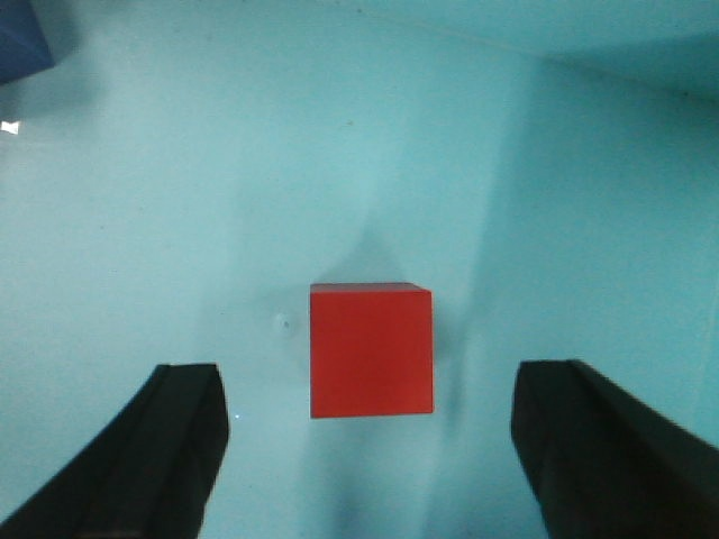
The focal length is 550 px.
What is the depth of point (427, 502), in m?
0.195
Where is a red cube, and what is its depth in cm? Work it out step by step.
Position in the image: (371, 330)
Endpoints: (311, 350), (432, 349)
Size in the image = sqrt((432 - 311)^2 + (350 - 349)^2) = 121 px
True size: about 3.4 cm
Depth = focal length * true size / size in the image = 550 * 3.4 / 121 = 15.5 cm
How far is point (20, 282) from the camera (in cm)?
17.9
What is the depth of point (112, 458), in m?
0.084
